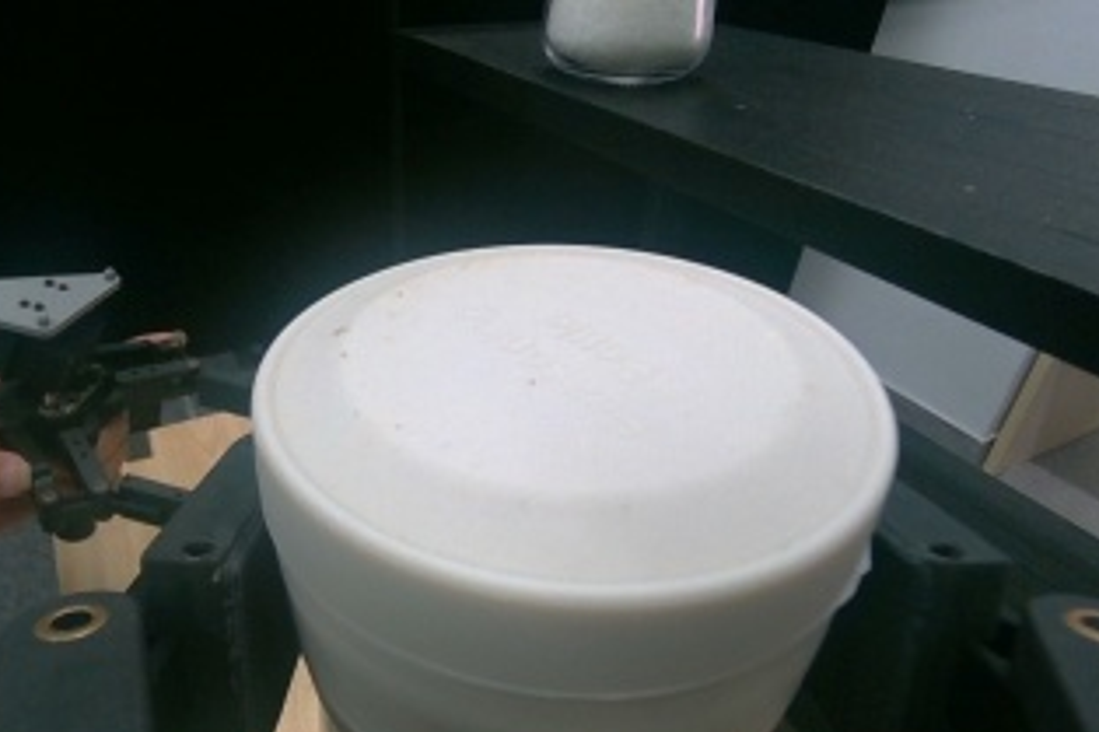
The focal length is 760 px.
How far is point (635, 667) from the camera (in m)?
0.052
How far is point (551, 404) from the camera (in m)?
0.062
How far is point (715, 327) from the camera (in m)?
0.070
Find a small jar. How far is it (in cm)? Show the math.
Position in the image: (621, 43)
Edge pixels: (544, 42), (708, 42)
Span in the image = 708 - 544 = 164 px
Actual span ≈ 6.3 cm
Depth = focal length · actual span / span in the image = 760 · 6.3 / 164 = 29.2 cm
